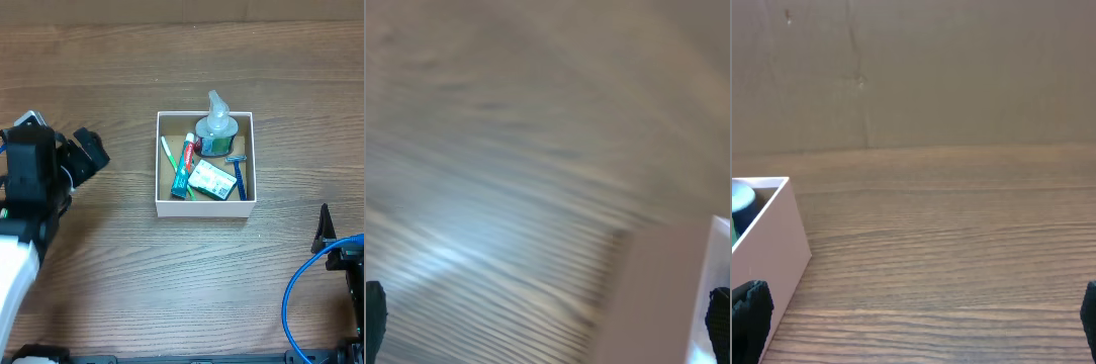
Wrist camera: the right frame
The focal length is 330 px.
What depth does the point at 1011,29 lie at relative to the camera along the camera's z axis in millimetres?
515

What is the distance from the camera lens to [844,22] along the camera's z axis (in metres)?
0.52

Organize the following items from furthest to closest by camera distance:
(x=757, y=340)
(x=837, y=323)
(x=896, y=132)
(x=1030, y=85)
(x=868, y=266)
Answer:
(x=896, y=132) → (x=1030, y=85) → (x=868, y=266) → (x=837, y=323) → (x=757, y=340)

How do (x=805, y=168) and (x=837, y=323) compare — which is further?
(x=805, y=168)

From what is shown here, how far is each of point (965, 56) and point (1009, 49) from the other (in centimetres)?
7.1

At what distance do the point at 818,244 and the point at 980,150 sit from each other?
13.33 inches

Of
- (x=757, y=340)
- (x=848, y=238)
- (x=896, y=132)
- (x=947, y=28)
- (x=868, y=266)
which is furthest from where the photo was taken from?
(x=896, y=132)

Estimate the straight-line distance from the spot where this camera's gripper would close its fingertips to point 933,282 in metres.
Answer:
0.25

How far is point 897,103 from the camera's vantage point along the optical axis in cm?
58.5

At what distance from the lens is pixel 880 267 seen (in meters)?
0.36

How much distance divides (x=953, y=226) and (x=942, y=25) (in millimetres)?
322

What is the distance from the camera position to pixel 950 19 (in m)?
0.51

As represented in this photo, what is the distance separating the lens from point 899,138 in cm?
62.0

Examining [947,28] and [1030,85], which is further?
[1030,85]

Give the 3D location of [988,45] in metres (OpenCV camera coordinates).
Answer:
(0.121, -0.222, 0.529)

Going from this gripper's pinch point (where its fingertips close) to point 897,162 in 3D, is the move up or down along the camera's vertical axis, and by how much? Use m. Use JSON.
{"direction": "up", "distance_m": 0.069}

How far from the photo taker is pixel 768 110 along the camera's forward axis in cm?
60.1

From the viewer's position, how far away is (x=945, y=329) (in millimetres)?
286

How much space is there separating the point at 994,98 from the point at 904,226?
0.30m

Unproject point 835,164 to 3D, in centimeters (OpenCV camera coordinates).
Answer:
(-13.8, -3.1, 58.5)

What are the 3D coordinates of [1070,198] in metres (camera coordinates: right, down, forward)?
(0.217, 0.023, 0.447)

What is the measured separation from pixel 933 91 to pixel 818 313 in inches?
15.92

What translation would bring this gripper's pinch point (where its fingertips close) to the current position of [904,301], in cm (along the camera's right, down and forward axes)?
(-1.1, 8.0, 22.1)

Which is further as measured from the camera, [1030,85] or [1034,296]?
[1030,85]

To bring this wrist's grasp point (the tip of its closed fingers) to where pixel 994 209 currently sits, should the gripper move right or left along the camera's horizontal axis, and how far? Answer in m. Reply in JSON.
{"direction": "right", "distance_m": 0.106}

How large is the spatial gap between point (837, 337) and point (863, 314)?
0.03 meters

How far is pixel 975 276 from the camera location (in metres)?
0.34
